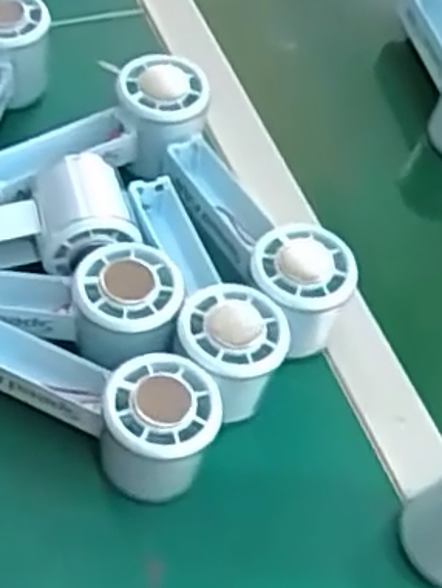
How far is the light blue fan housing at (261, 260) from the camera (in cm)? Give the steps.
Edges: (182, 141), (324, 349)
Real span ≈ 14.9 cm
Apparent span = sqrt((324 - 182)^2 + (349 - 141)^2) = 252 px
Focal length ≈ 920 px
Depth = focal length * real span / apparent span = 920 * 14.9 / 252 = 54.4 cm
